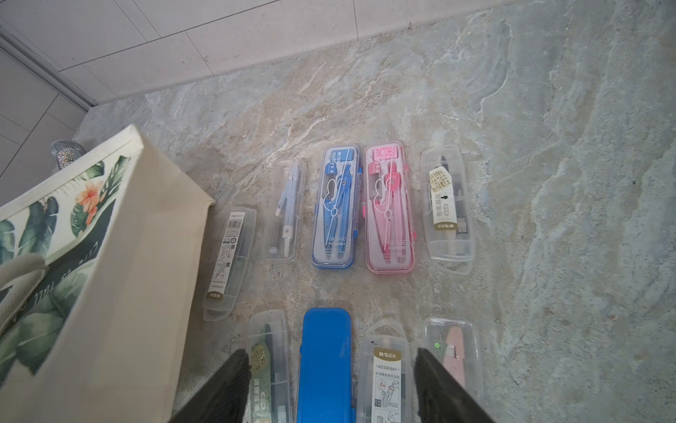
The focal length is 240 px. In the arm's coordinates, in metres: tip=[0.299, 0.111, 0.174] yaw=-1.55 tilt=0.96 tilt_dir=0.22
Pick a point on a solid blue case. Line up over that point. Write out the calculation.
Solid blue case: pixel (325, 385)
Going straight down, the gripper lands at: (374, 354)
Offset right in the picture ~ -0.049 m
Offset up in the picture ~ -0.025 m
Picture right, in the arm's axes = (cos(yaw), sin(yaw)) = (cos(-1.55), sin(-1.55)) = (0.021, -1.000)
Picture up, in the arm's axes = (-sin(yaw), cos(yaw)) = (1.000, 0.021)
Move = offset right * picture right + offset up * picture up = -0.049 * (0.021, -1.000) + (-0.025) * (1.000, 0.021) = (-0.026, 0.048) m
Target = tip + move = (0.299, 0.111) + (-0.026, 0.048) = (0.273, 0.159) m
Distance to move = sqrt((-0.026)**2 + 0.048**2) = 0.055 m
Lined up before moving (within 0.02 m)? 0.055 >= 0.02, so no
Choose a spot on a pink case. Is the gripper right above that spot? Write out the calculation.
Pink case: pixel (390, 234)
Going straight down, the gripper lands at: (374, 354)
Offset right in the picture ~ 0.028 m
Offset up in the picture ~ 0.110 m
Picture right, in the arm's axes = (cos(yaw), sin(yaw)) = (cos(-1.55), sin(-1.55)) = (0.021, -1.000)
Picture up, in the arm's axes = (-sin(yaw), cos(yaw)) = (1.000, 0.021)
Move = offset right * picture right + offset up * picture up = 0.028 * (0.021, -1.000) + 0.110 * (1.000, 0.021) = (0.111, -0.026) m
Target = tip + move = (0.299, 0.111) + (0.111, -0.026) = (0.410, 0.085) m
Distance to move = sqrt(0.111**2 + (-0.026)**2) = 0.114 m
Lined up (within 0.02 m)? 0.114 >= 0.02, so no
